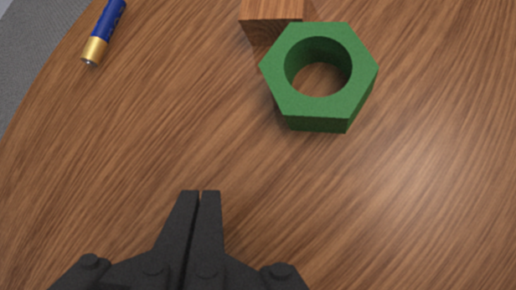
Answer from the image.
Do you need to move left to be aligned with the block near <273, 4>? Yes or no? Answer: no
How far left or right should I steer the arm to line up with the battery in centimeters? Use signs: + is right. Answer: -7.2
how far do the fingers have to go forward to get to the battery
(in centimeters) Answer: 7.8
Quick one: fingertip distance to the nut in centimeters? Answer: 8.0
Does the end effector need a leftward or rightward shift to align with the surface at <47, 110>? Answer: left
